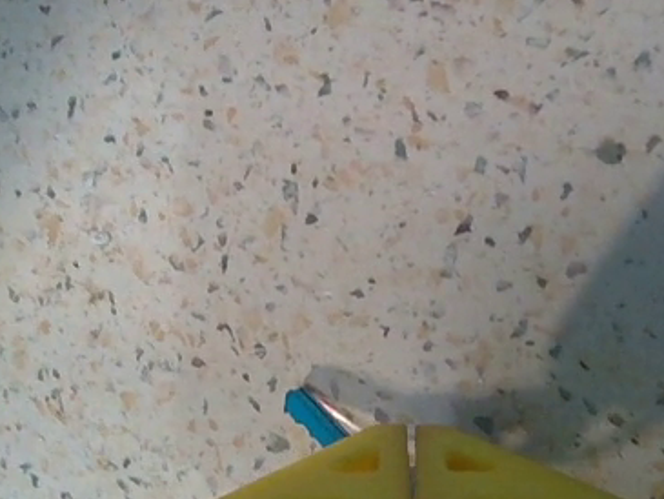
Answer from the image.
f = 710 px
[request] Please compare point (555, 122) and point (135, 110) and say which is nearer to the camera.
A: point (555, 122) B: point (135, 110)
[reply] A
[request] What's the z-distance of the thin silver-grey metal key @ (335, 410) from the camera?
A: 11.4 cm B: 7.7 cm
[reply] A
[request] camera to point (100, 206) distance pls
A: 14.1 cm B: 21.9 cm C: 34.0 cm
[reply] A
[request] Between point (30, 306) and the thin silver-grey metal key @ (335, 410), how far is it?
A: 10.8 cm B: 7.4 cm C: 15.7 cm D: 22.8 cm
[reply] B
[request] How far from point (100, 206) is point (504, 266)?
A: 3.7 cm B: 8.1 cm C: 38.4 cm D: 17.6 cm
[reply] B
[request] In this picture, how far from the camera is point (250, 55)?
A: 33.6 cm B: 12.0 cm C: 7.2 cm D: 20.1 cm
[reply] B
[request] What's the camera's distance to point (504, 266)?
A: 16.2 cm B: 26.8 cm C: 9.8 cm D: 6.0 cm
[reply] C
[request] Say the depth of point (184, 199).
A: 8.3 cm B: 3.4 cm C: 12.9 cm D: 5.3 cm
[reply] C
